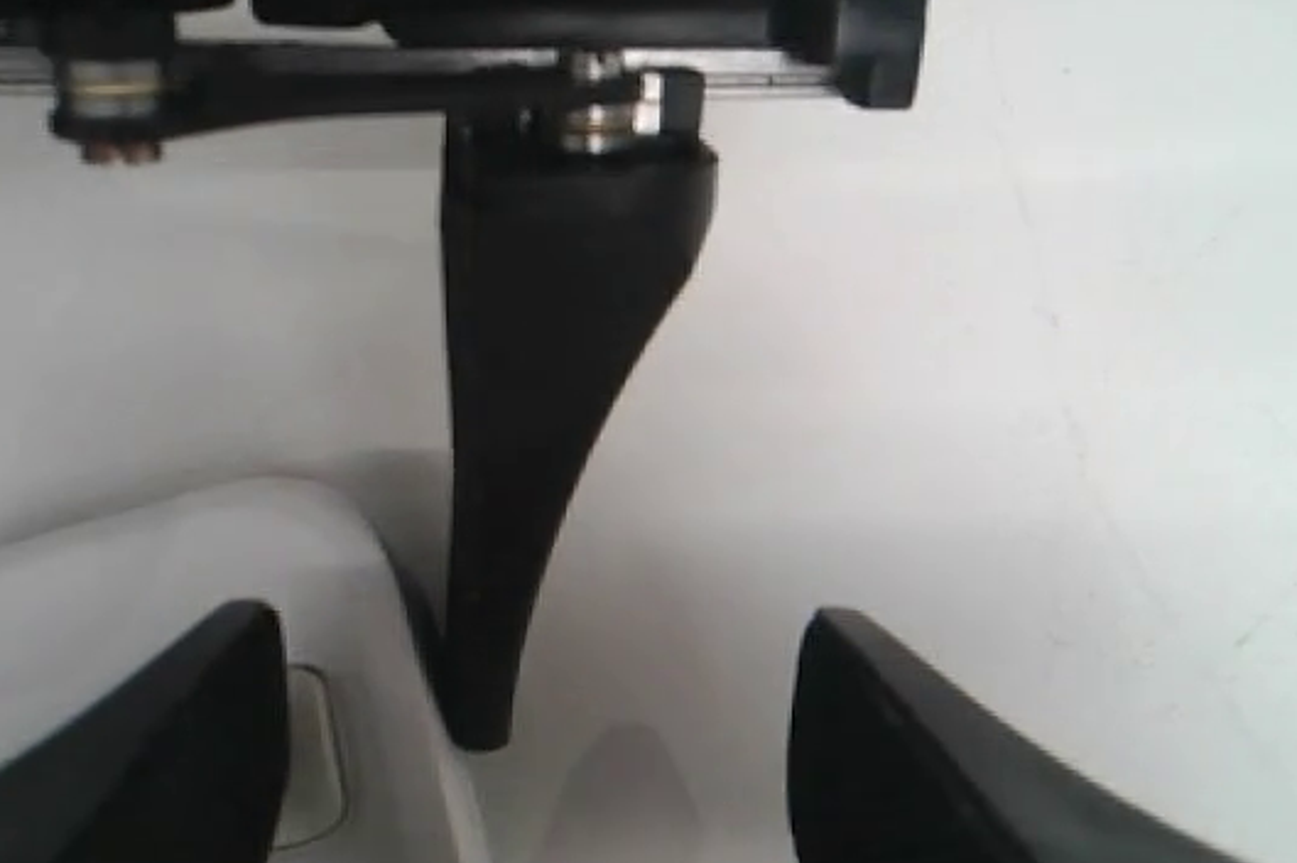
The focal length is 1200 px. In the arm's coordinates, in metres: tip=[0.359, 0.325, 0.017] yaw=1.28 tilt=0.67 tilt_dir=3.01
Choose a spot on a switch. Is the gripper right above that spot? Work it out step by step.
Switch: at (315, 751)
Going straight down, the gripper lands at: (561, 761)
Error right in the picture ≈ -0.024 m
Error up in the picture ≈ 0.000 m
Picture right, in the arm's axes = (cos(yaw), sin(yaw)) = (cos(1.28), sin(1.28)) = (0.287, 0.958)
Picture up, in the arm's axes = (-sin(yaw), cos(yaw)) = (-0.958, 0.287)
Move = error right × picture right + error up × picture up = -0.024 × (0.287, 0.958) + 0.000 × (-0.958, 0.287) = (-0.007, -0.023) m
Target = tip + move = (0.359, 0.325) + (-0.007, -0.023) = (0.352, 0.302) m
Length of the move = √((-0.007)² + (-0.023)²) = 0.024 m
Lined up (within 0.02 m)? 0.024 ≥ 0.02, so no
